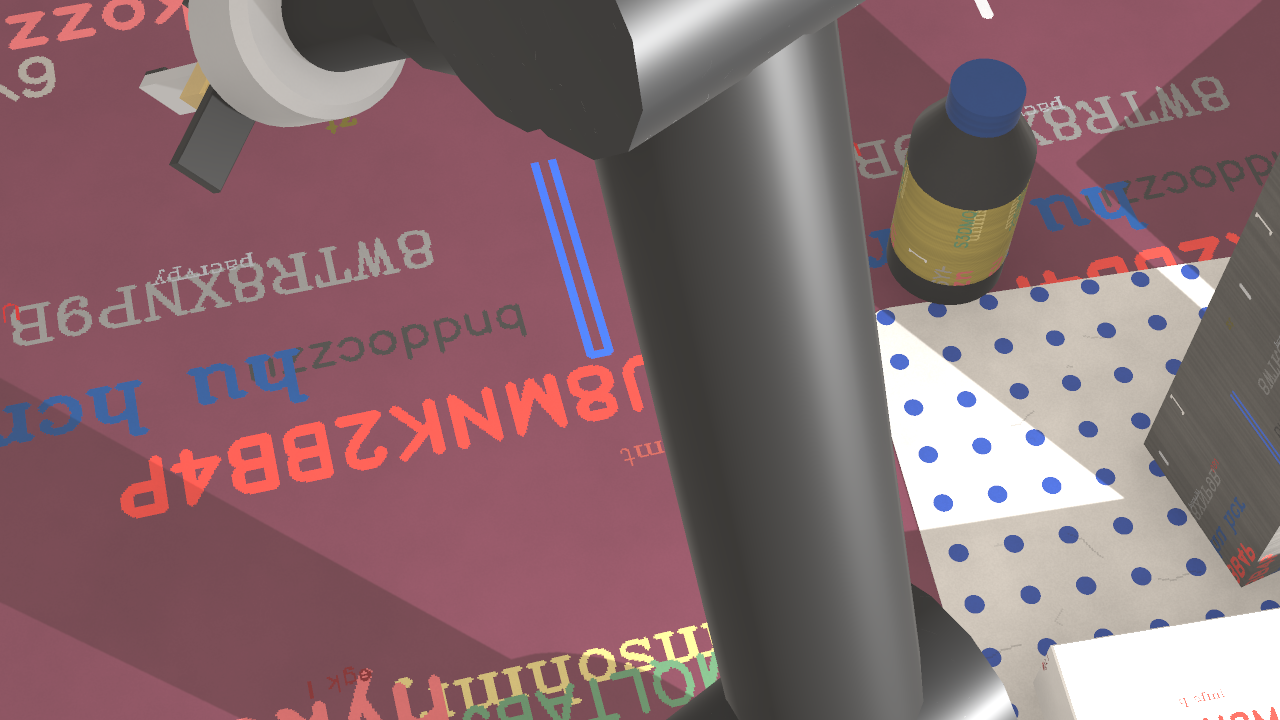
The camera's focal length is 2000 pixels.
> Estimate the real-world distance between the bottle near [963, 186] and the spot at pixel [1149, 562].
Somewhere around 16.9 cm.
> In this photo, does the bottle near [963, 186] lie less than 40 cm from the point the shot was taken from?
No.
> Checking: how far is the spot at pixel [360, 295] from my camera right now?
About 86.8 cm.
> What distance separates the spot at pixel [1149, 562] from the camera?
The camera is 80.6 cm from the spot at pixel [1149, 562].
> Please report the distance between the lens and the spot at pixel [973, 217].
81.7 cm.
